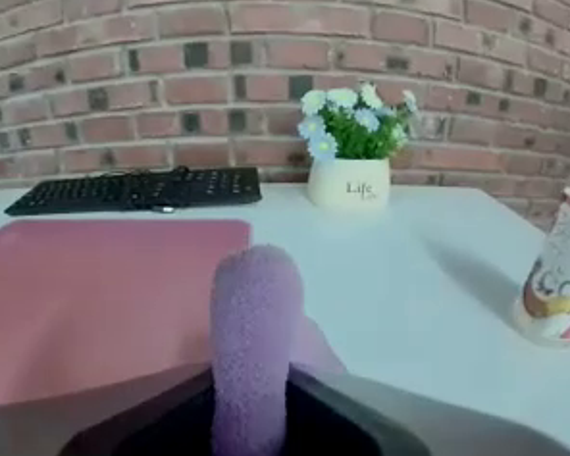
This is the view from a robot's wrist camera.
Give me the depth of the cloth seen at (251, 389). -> about 8.4 centimeters
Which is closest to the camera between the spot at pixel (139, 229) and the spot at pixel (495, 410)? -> the spot at pixel (495, 410)
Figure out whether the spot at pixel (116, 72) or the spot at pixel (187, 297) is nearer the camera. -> the spot at pixel (187, 297)
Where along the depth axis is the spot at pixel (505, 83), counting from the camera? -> about 49.8 centimeters
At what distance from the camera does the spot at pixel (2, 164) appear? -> about 46.8 centimeters
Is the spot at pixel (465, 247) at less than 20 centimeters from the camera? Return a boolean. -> false
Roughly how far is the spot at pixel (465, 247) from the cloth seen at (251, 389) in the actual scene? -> about 36.1 centimeters
